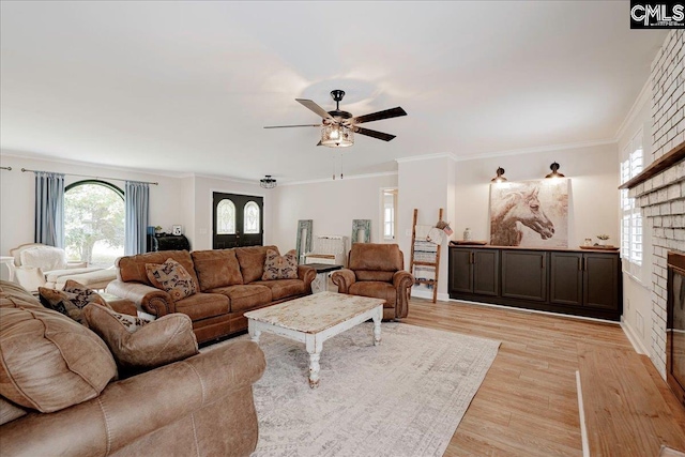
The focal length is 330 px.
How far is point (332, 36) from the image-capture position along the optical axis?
2182 mm

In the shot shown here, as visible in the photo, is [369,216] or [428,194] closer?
[428,194]

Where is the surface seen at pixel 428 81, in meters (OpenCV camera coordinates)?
(0.74, -1.26, 2.82)

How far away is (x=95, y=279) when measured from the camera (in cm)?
495

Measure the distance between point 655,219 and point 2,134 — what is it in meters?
7.20

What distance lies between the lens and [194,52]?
237 cm

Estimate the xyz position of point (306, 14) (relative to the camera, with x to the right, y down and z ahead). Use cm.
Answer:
(-21, -128, 196)

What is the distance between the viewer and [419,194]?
584 centimetres

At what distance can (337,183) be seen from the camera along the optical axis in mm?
8266

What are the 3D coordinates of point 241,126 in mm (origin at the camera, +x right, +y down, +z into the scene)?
(-1271, -1278, 4109)

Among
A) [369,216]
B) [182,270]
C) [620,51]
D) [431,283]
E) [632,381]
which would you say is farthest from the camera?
[369,216]

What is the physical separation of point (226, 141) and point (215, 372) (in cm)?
404

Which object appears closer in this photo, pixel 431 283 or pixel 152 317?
pixel 152 317

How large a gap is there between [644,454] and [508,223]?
4.36 metres

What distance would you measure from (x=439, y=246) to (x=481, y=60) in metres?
3.51

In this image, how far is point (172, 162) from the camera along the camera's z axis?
246 inches

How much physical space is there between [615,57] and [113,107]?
4.55m

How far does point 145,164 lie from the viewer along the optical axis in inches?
252

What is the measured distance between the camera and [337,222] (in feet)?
27.2

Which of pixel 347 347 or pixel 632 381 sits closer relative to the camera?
pixel 632 381

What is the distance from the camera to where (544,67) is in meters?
2.60

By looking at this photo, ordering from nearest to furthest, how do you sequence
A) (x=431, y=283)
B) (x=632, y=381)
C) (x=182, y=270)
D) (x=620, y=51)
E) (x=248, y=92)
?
(x=632, y=381) → (x=620, y=51) → (x=248, y=92) → (x=182, y=270) → (x=431, y=283)

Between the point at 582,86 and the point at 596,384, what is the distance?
2.50 m
